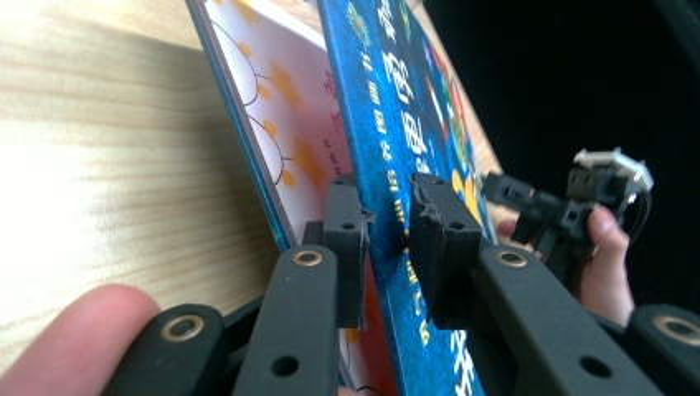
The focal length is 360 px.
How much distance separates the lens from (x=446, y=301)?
0.082 metres

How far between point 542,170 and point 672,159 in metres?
0.215

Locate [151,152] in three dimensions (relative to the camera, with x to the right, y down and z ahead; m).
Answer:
(-0.070, -0.016, 0.125)

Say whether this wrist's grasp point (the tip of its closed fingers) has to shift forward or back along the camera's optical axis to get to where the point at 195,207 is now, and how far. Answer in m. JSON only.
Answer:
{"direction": "forward", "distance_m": 0.019}

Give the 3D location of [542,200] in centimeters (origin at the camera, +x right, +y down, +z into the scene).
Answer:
(16.6, 0.2, 30.8)

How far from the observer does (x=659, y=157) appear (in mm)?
667

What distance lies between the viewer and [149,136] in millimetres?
127

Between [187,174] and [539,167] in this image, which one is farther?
[539,167]

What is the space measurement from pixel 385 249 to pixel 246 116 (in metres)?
0.057

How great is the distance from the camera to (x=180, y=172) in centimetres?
13.1

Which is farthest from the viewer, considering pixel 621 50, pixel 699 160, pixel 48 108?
pixel 621 50

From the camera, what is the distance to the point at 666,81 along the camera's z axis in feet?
2.162

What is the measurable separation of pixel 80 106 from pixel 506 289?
5.16 inches

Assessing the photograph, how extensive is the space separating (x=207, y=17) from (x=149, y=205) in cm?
6.7

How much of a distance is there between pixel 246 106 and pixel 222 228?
0.049m

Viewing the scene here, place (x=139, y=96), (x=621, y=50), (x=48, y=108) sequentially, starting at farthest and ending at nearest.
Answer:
(x=621, y=50), (x=139, y=96), (x=48, y=108)

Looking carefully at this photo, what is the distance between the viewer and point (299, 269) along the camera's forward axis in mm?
67

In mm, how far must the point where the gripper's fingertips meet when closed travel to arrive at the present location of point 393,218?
6

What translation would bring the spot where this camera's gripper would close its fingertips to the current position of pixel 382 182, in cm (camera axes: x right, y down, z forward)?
(0.0, -0.7, 0.1)

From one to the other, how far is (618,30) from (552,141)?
23.4 centimetres

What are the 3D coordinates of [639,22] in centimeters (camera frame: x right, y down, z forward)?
(54.9, -33.4, 67.4)

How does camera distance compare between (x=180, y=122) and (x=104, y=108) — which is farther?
(x=180, y=122)

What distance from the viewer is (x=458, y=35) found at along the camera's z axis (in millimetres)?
864

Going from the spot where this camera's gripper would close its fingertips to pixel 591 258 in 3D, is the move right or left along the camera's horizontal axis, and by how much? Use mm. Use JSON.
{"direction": "right", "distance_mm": 173}

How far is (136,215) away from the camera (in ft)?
0.370

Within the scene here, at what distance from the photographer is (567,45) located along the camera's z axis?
74.0cm

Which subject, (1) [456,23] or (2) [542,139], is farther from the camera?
(1) [456,23]
